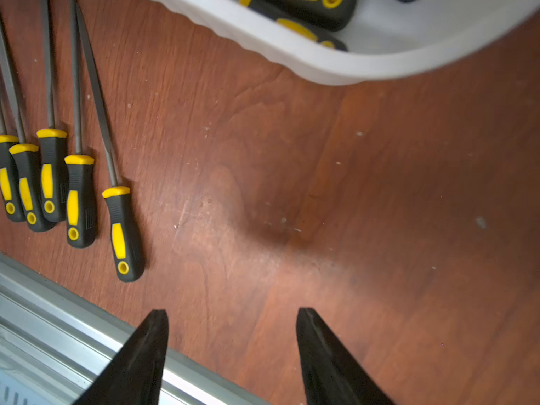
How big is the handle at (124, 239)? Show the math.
Physical span ≈ 6.0 cm
Edges: (114, 187), (133, 280)
Span in the image = √((133 - 114)² + (280 - 187)²) = 95 px
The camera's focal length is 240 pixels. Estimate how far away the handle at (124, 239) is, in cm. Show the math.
Distance from the camera = focal length × physical span / span in the image = 240 × 6.0 / 95 = 15.2 cm
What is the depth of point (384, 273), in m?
0.140
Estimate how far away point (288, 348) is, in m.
0.159
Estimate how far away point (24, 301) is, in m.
0.205
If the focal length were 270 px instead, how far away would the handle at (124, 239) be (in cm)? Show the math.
Distance from the camera = focal length × physical span / span in the image = 270 × 6.0 / 95 = 17.1 cm
